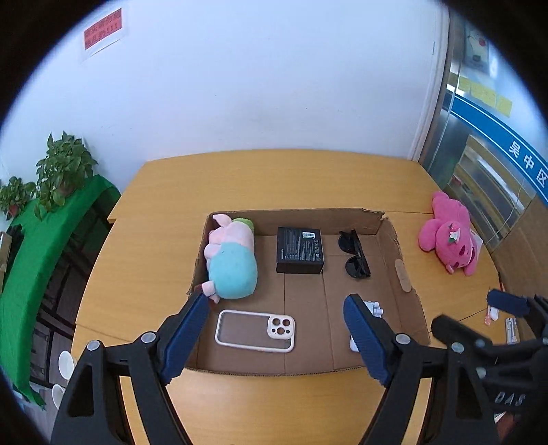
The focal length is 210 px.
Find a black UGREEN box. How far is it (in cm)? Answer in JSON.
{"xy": [299, 251], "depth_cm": 45.4}
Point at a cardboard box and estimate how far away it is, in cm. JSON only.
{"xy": [312, 299], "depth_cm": 42.7}
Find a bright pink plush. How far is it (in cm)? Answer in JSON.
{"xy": [448, 233], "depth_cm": 43.0}
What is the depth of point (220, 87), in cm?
63.5
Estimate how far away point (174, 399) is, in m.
0.282
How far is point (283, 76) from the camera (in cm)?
61.5
